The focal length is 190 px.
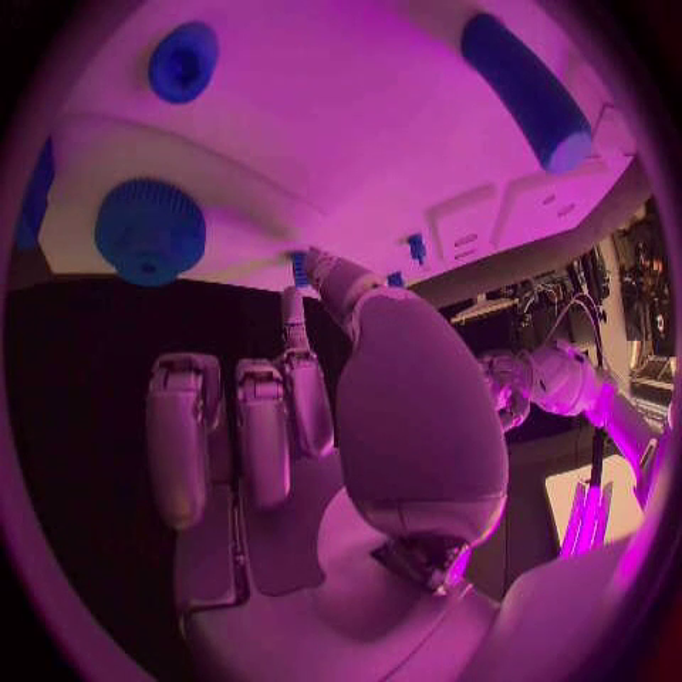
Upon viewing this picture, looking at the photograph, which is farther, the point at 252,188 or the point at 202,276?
the point at 202,276

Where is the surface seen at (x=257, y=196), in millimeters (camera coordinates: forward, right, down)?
(86, -42, -61)

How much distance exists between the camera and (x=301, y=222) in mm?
116

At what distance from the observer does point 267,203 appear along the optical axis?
9.3cm

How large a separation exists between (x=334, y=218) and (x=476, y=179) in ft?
0.325

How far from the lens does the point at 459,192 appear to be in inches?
3.99

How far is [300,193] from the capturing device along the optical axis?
92 millimetres

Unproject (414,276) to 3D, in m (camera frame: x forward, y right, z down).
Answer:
(0.261, 0.113, -0.074)

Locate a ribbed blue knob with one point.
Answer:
(148, 232)

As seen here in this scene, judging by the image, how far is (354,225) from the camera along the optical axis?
0.130 metres

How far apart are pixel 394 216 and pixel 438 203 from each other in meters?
0.034

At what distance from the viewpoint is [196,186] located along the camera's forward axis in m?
0.066

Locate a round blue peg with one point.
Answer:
[182, 60]

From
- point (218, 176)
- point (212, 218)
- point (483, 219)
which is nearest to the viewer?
point (218, 176)

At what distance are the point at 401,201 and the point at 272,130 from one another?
0.088 meters

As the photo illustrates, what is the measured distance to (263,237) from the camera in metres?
0.121

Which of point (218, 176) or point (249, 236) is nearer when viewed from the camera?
point (218, 176)

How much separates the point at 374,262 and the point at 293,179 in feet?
0.420

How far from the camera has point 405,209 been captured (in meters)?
0.119
